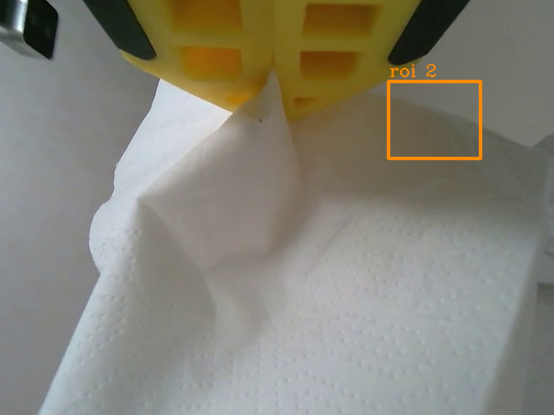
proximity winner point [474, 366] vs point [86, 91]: point [474, 366]
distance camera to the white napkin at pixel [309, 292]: 9 cm
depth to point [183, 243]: 9 cm
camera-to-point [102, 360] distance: 8 cm
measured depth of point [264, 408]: 7 cm
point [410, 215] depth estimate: 9 cm
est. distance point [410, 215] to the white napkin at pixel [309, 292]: 3 cm
